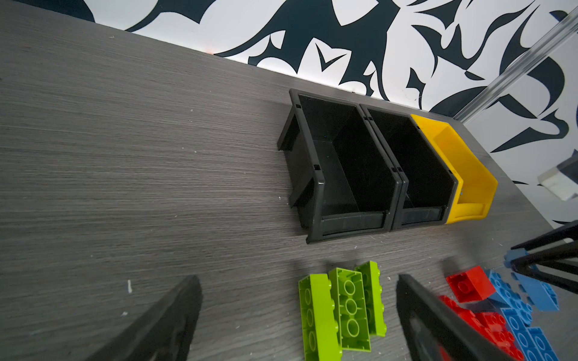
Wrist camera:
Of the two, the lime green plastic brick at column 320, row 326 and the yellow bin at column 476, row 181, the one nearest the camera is the lime green plastic brick.
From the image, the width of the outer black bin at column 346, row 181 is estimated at 5 in.
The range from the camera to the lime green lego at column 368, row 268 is 9 in.
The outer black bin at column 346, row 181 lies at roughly 13 in from the camera.
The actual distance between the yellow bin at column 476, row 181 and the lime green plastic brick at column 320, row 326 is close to 15 in.
